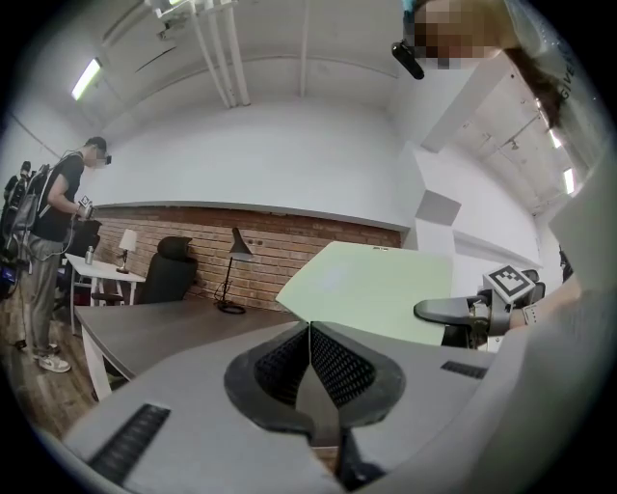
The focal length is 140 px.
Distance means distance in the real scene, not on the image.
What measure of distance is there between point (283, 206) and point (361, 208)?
53.3 cm

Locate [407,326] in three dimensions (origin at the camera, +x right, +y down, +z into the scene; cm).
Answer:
(14.1, 11.6, 17.2)

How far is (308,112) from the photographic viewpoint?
1.230 metres

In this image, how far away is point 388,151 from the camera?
45.46 inches

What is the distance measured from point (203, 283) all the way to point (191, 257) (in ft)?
0.782

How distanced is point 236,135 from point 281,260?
4.123ft

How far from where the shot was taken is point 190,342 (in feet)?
0.993

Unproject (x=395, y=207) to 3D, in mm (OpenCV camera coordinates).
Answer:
(660, -296, 1003)

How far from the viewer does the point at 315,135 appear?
3.713 feet

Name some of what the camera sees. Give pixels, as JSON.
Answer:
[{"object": "folder", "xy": [372, 288]}]

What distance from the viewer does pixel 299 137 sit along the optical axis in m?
1.114

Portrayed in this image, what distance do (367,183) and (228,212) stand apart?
3.660 ft

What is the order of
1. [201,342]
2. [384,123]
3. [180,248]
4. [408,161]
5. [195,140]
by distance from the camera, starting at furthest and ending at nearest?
[384,123], [195,140], [408,161], [180,248], [201,342]

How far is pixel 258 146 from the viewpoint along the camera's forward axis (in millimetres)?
1066

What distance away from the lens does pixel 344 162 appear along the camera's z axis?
1069mm

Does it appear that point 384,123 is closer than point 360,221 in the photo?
No

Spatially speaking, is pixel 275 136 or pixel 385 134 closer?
pixel 275 136

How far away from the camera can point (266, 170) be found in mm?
1005
